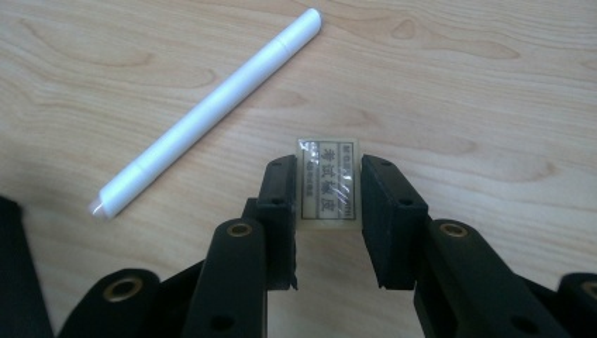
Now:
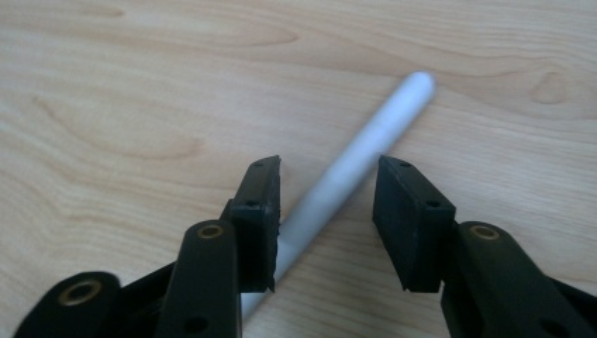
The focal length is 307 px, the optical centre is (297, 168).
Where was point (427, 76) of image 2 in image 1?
[316, 11]
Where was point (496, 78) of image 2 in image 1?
[370, 21]
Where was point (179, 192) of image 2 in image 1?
[131, 88]
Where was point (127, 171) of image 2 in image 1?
[92, 73]
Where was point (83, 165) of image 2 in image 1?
[57, 69]
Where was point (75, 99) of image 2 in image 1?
[56, 22]
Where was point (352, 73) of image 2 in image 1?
[271, 14]
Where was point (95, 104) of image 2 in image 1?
[72, 27]
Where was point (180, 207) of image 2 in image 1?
[131, 99]
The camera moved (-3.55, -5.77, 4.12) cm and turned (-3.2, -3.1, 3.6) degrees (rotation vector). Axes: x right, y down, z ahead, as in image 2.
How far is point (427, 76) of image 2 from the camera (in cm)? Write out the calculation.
Same point in image 1: (316, 11)
Lens distortion: small
Without the rotation = (316, 11) rotated by (3.2, 3.1, -3.6) degrees = (323, -13)
Shift in x = 323 - 427 = -104 px
Pixels from centre = 323 - 297 = 26 px
Depth = (focal length * move right - pixels from centre * move ahead) / shift = (307 * (-3.55) - 26 * 4.12) / (-104) = (-1089.85 - 107.12) / (-104) = -1196.97 / (-104) = 11.5 cm
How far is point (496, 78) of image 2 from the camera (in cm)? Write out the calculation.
Same point in image 1: (370, 21)
Lens distortion: small
Without the rotation = (370, 21) rotated by (3.2, 3.1, -3.6) degrees = (380, -8)
Shift in x = 380 - 496 = -116 px
Pixels from centre = 380 - 297 = 83 px
Depth = (focal length * move right - pixels from centre * move ahead) / shift = (307 * (-3.55) - 83 * 4.12) / (-116) = (-1089.85 - 341.96) / (-116) = -1431.81 / (-116) = 12.3 cm
